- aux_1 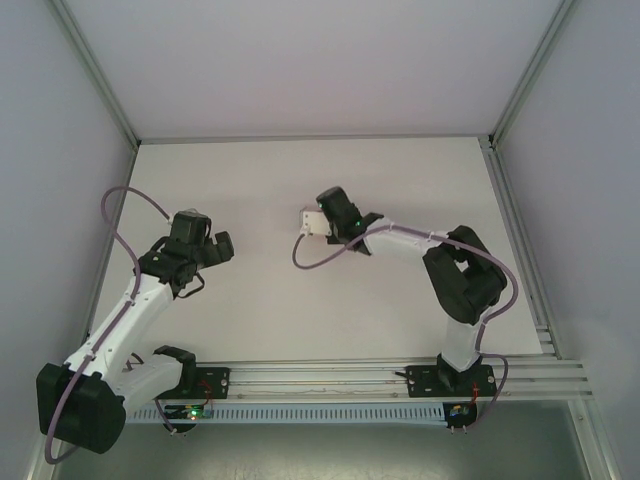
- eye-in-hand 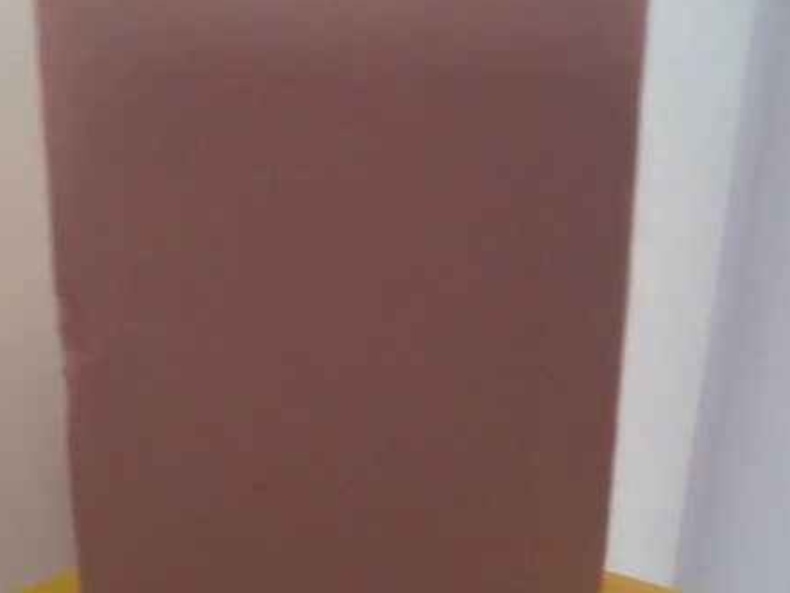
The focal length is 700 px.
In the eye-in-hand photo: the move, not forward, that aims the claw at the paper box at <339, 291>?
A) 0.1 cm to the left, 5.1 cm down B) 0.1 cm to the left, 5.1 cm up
B) 0.1 cm to the left, 5.1 cm up
